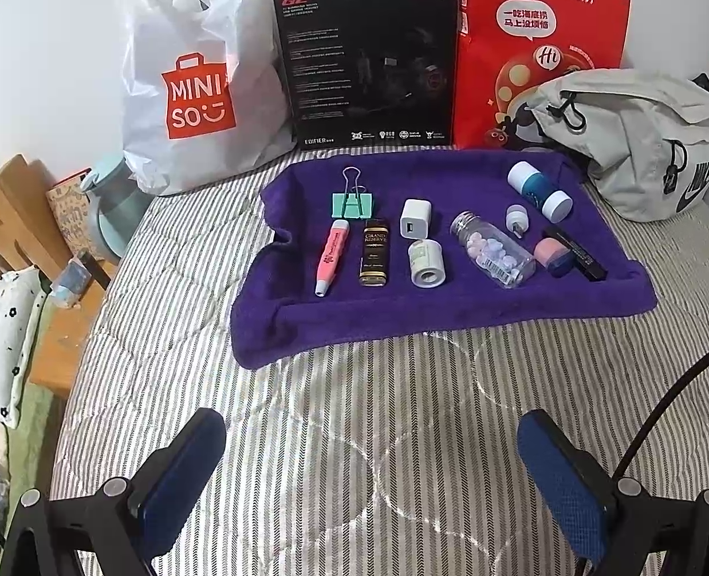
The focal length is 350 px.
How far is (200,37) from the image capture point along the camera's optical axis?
29.4 cm

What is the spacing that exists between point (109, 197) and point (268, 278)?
0.373m

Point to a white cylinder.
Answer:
[426,263]

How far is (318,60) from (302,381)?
1.187ft

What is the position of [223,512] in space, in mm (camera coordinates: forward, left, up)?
(202, 97, -158)

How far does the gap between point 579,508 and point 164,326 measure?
350 millimetres

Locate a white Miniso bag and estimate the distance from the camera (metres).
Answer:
(195,86), 0.317 metres

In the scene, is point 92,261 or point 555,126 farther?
point 92,261

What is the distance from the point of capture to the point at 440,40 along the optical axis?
0.332 meters

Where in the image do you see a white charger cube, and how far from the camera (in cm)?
(415, 219), 31.7 cm

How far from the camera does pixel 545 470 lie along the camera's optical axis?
0.080m

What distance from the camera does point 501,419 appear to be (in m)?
0.225

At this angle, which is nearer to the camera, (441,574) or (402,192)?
(441,574)

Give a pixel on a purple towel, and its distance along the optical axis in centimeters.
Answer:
(378, 309), 25.4 centimeters

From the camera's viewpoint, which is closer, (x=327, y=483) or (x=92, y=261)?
(x=327, y=483)

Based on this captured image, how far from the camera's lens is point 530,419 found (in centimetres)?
9.6

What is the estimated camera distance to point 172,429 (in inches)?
9.67

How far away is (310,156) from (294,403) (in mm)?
344

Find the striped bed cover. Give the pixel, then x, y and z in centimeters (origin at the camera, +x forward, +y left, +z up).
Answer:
(355,429), at (23.5, 0.0, -10.0)

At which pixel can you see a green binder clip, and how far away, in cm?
(353,197), 35.3 cm

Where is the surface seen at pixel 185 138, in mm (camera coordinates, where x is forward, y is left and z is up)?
(364, 206, 183)

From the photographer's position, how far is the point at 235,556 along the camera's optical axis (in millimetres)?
181

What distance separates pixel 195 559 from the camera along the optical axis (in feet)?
0.583
